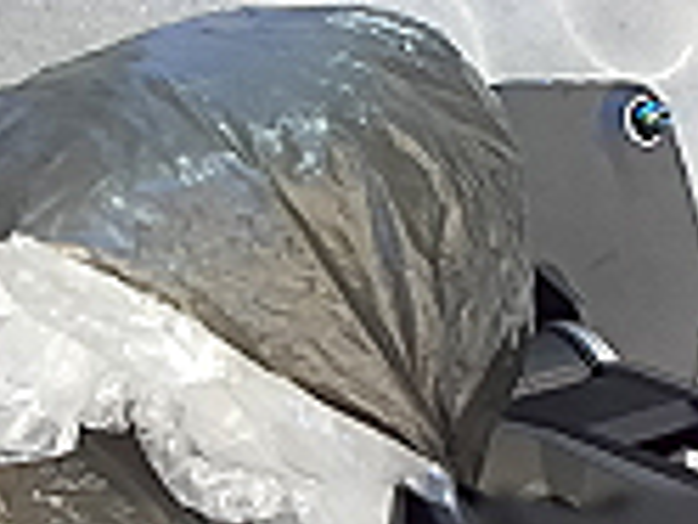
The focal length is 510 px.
Given 9.3 centimeters, is the trash bag at (289, 171) nearer the camera than that?
Answer:
no
How far back from the lens is pixel (605, 194), in cm?
Answer:
56.6 centimeters
So how far away from us is pixel (560, 200) in this picture, in cm?
Answer:
55.0 centimeters
Estimate the camera's range to pixel (47, 42). Measure in cm.
Answer:
69.0 centimeters
In the actual world, pixel (47, 42) is how far from the trash bag at (289, 171), in cm?
Answer:
72.1 centimeters
Let me know whether pixel (695, 53) is farther from the camera than 170 centimeters.
Answer:
no
